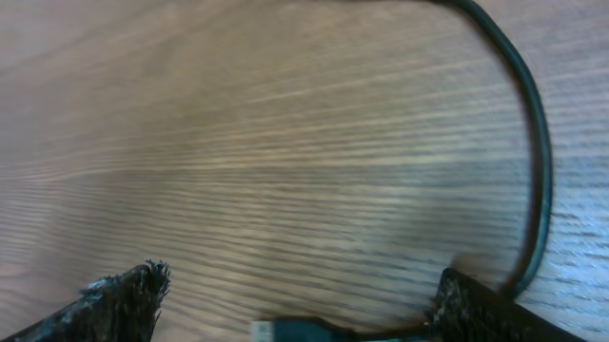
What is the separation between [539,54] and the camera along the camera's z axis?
0.12m

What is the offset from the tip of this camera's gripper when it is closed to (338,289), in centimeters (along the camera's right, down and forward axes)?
(1.6, 1.7, 3.7)

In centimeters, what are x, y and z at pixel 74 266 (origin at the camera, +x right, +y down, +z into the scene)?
(-17.2, 7.3, 23.1)

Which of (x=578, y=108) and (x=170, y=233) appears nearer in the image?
(x=578, y=108)

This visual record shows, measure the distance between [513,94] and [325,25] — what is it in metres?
0.11

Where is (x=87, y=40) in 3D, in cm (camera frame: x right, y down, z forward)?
(-24.9, -15.0, 35.4)

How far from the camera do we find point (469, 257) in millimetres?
113

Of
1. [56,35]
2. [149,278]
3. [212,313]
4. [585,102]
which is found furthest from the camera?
[56,35]

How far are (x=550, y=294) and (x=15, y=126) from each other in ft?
1.75

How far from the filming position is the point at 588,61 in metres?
0.11

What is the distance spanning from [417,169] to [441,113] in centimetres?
2.7

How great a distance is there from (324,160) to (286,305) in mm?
71

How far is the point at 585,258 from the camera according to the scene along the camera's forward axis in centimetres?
9.8

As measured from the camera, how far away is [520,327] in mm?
61

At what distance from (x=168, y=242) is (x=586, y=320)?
7.65 inches

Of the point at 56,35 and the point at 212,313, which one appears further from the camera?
the point at 56,35

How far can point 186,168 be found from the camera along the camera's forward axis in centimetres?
20.3

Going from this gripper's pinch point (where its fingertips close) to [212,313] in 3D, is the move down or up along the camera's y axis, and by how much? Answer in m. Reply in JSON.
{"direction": "down", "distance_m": 0.040}

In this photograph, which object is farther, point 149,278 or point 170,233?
point 170,233

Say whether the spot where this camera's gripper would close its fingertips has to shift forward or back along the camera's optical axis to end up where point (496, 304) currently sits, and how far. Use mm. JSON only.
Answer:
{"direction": "back", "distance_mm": 25}

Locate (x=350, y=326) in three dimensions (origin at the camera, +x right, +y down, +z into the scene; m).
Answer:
(0.020, 0.064, 0.125)

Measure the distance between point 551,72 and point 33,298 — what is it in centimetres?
36.4

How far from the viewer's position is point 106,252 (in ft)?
0.71

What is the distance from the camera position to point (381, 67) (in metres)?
0.15

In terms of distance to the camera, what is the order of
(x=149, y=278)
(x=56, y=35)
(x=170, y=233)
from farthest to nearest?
(x=56, y=35), (x=170, y=233), (x=149, y=278)

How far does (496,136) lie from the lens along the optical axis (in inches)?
4.74

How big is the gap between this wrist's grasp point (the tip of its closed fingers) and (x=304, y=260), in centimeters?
5.0
